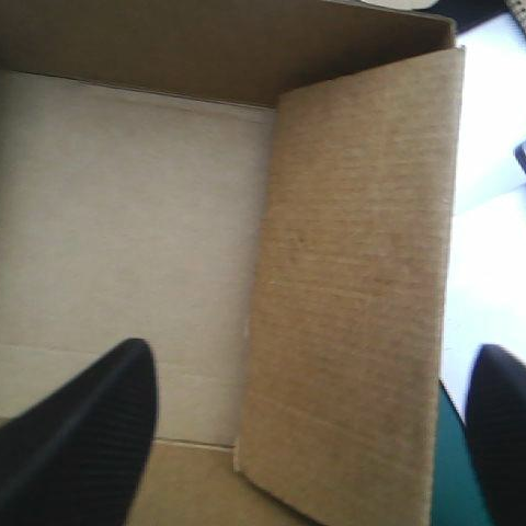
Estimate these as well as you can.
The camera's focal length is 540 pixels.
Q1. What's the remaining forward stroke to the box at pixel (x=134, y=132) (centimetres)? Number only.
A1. 19.7

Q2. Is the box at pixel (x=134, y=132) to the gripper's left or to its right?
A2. left

